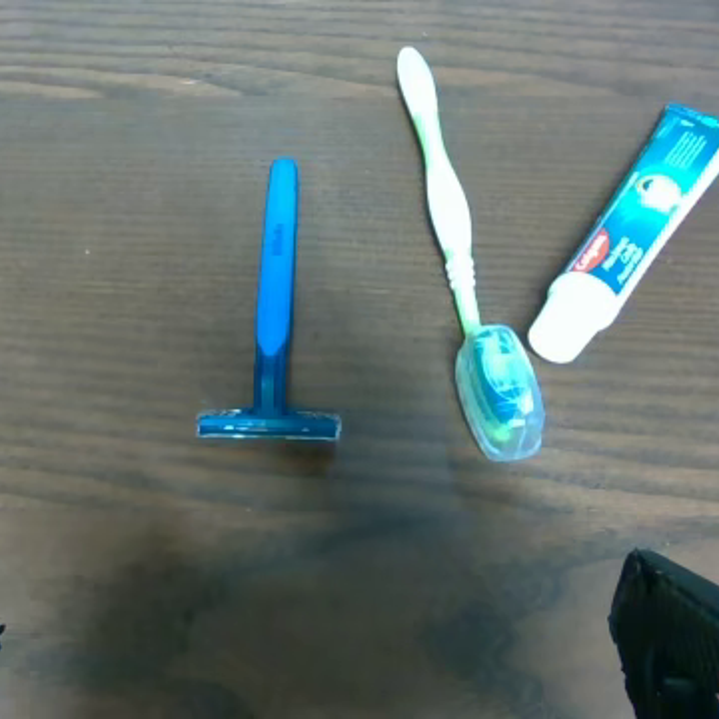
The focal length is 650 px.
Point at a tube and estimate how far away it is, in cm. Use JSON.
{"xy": [696, 142], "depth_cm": 24.0}
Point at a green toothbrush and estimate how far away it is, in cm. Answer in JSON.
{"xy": [500, 398], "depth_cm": 18.3}
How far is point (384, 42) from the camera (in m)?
0.294
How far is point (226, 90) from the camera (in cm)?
27.9
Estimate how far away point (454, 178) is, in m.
0.244
